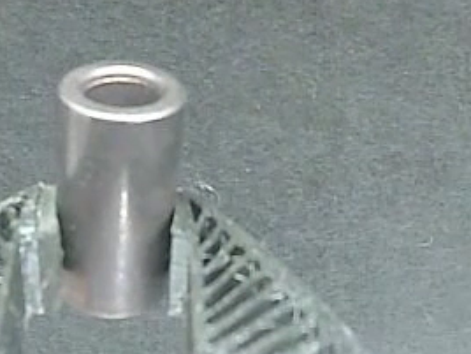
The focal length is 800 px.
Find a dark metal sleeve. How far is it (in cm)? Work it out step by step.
Pixel: (120, 180)
Edge pixels: (57, 189), (174, 191)
Size in pixels = sqrt((174 - 57)^2 + (191 - 189)^2) = 117 px
Physical size: about 1.8 cm
Depth = focal length * physical size / size in pixels = 800 * 1.8 / 117 = 12.3 cm
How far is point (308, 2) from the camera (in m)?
0.231
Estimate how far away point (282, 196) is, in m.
0.235
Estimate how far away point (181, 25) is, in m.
0.233
